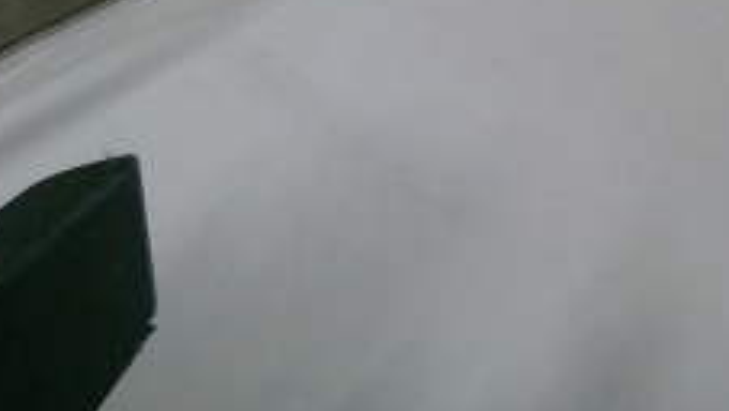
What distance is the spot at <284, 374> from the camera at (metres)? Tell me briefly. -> The range from the camera to the spot at <284, 374> is 0.144 metres.
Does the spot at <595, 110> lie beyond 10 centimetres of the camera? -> Yep
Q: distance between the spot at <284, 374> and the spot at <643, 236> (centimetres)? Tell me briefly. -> The Euclidean distance from the spot at <284, 374> to the spot at <643, 236> measures 9.0 centimetres.
